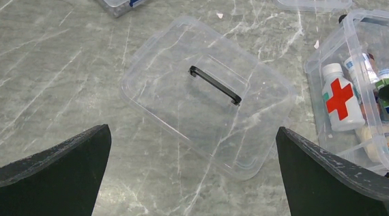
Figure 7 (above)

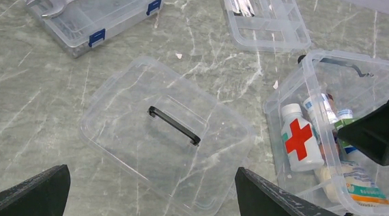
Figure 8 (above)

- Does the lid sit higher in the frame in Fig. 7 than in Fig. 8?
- yes
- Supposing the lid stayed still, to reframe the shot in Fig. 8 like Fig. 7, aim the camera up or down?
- down
